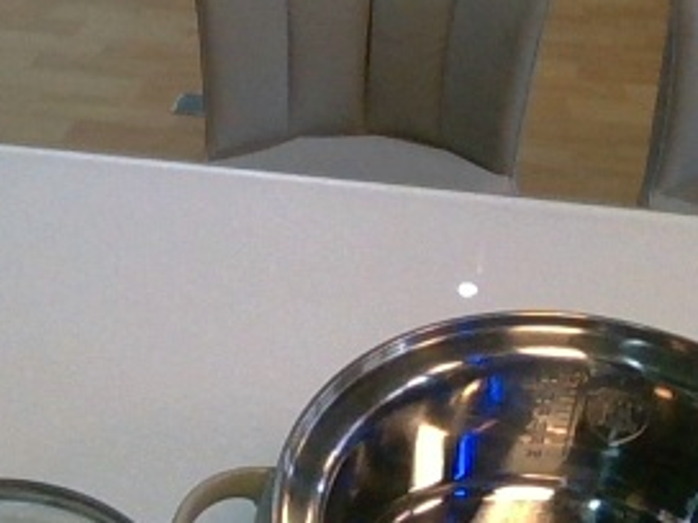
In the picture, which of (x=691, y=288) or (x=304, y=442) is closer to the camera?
(x=304, y=442)

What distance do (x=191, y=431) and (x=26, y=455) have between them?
94 millimetres

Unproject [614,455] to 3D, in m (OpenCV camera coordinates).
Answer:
(0.115, 0.084, 0.455)

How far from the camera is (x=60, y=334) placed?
66.9 centimetres

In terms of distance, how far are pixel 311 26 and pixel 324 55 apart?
4.6 centimetres

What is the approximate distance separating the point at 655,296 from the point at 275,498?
0.43 meters

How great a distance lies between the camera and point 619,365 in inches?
17.60

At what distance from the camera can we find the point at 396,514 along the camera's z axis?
438mm

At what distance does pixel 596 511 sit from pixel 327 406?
138 millimetres

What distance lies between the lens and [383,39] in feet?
4.78

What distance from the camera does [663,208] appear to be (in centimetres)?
140.5

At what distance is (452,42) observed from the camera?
1422 mm

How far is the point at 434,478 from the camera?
0.45 m

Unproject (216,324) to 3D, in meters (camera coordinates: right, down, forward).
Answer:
(-0.089, 0.042, 0.683)

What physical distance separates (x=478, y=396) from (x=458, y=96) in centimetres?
105.4

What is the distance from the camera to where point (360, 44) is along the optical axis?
58.00 inches

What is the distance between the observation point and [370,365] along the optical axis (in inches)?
16.79

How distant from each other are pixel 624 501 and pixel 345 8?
42.61 inches

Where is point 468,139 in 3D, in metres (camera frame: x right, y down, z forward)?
(0.169, -0.175, 1.474)
